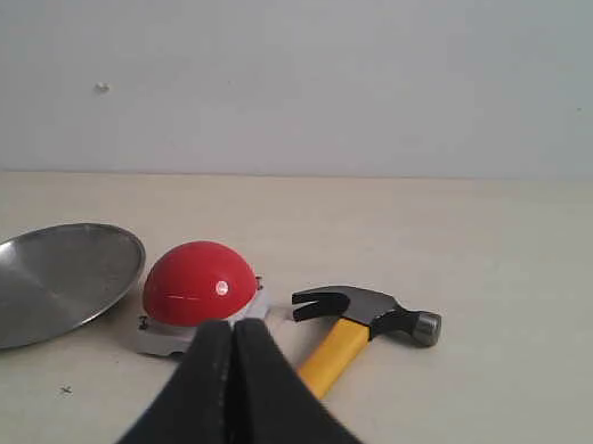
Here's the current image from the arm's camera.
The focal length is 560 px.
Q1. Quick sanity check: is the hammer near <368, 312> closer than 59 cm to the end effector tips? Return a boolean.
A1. true

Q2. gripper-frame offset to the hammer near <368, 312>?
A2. right: 10.8 cm, then down: 14.9 cm, then forward: 26.6 cm

